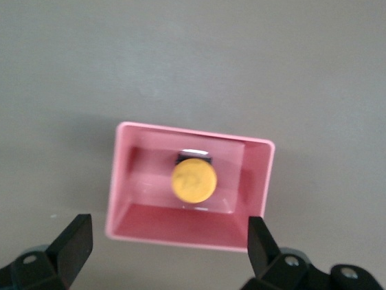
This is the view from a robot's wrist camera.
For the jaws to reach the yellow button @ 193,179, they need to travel 1 centimetre right, 1 centimetre up and 7 centimetres forward.
